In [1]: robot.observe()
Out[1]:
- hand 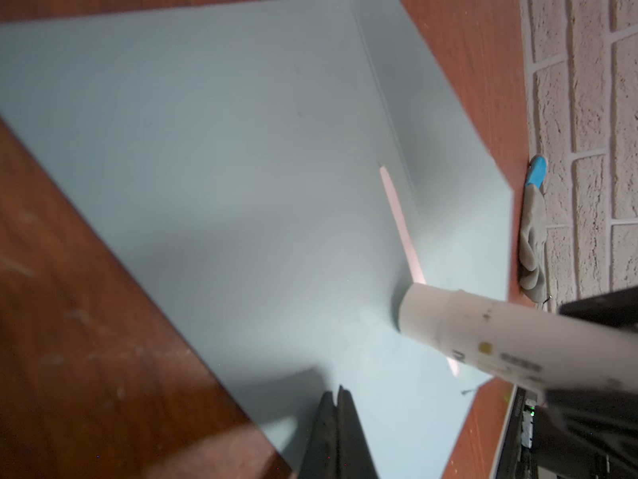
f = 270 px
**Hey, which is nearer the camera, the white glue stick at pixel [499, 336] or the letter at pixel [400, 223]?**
The white glue stick.

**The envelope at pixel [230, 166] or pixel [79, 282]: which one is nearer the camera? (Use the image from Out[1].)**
Pixel [79, 282].

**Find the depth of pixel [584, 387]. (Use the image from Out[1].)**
Around 0.067 meters.

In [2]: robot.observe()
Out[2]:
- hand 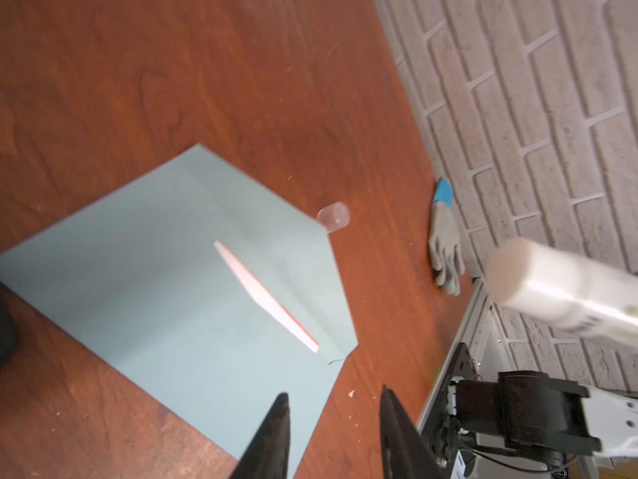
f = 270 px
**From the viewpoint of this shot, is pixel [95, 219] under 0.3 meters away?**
Yes.

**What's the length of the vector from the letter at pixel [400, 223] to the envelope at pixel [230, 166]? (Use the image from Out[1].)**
Around 0.088 meters.

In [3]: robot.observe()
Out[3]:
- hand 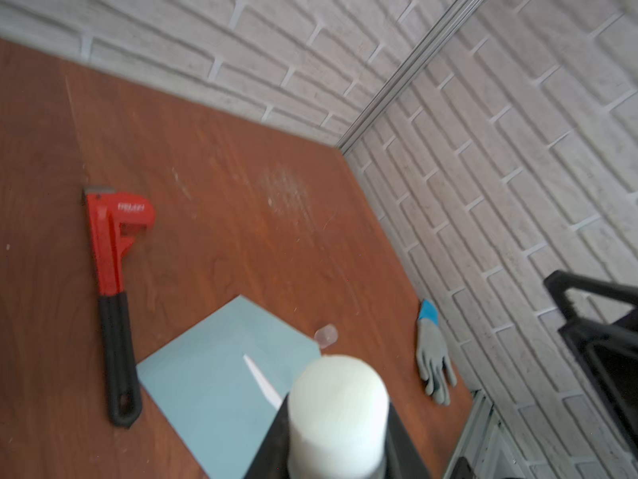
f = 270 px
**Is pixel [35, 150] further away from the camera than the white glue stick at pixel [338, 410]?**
Yes.

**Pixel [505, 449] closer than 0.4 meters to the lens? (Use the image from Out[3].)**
No.

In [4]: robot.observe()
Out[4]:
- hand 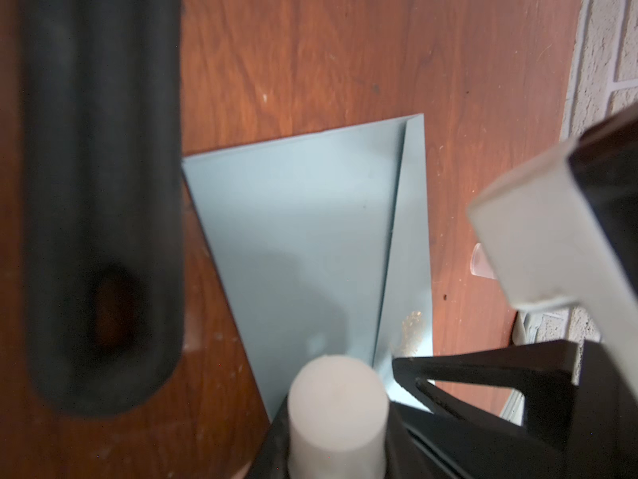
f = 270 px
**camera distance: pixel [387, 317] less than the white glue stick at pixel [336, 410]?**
No.

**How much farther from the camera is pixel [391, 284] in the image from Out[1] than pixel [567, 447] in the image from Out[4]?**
0.058 meters.

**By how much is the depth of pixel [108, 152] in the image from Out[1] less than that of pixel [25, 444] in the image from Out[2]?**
0.071 meters.

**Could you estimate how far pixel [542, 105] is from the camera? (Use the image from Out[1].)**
Around 0.451 meters.

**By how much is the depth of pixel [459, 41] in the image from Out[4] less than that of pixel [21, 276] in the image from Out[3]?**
0.092 meters.

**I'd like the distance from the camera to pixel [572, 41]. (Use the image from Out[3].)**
Around 0.492 meters.

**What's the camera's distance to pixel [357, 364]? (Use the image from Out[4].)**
Around 0.071 meters.

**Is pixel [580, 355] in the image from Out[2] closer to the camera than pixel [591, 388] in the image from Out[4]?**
No.

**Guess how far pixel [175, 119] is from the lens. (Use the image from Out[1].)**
Around 0.068 meters.

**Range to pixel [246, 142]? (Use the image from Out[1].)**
Around 0.080 meters.

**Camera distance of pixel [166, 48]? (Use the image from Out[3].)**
Around 0.462 meters.

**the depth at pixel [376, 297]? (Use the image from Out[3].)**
Around 0.548 meters.

